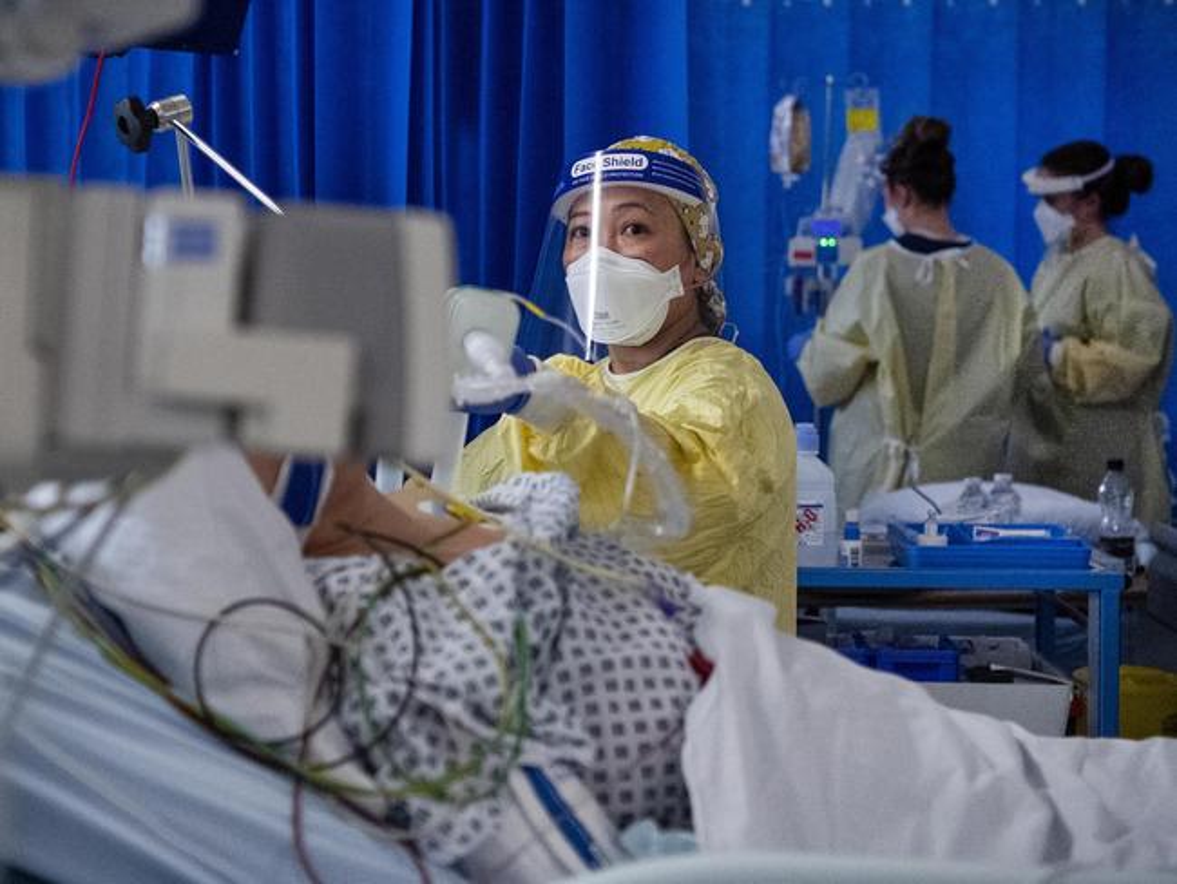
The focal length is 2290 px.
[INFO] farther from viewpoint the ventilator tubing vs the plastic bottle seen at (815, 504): the plastic bottle
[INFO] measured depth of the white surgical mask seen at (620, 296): 3.36 m
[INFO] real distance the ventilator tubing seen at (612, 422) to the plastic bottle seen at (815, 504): 1.34 m
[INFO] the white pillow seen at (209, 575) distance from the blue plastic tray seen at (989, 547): 1.77 m
